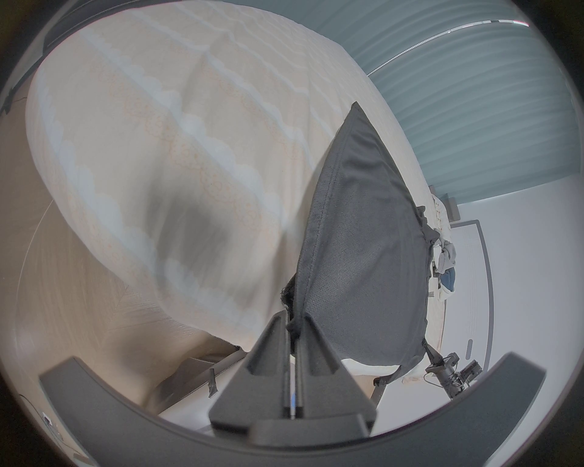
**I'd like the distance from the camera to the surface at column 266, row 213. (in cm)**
10.8 centimetres

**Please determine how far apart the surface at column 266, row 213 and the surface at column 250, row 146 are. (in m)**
0.054 metres

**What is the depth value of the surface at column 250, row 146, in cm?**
10.8 centimetres

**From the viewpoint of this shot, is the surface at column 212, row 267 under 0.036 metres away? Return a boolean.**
false

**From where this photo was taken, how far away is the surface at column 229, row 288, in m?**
0.088 metres

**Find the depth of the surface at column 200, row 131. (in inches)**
3.4 inches

